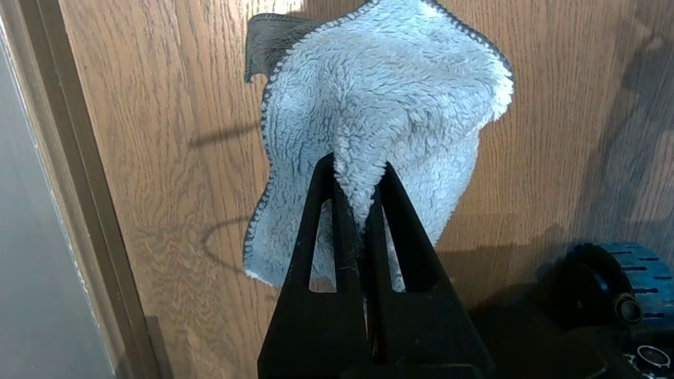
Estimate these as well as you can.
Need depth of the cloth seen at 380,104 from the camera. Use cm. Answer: Roughly 12.8 cm from the viewpoint.
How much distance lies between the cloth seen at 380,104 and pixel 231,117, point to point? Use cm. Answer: It's about 35.9 cm.
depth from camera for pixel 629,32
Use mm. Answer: It's roughly 441 mm from the lens.
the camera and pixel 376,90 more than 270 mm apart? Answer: No.
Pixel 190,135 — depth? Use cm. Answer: I'd estimate 46.4 cm.
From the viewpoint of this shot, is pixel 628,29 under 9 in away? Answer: No.
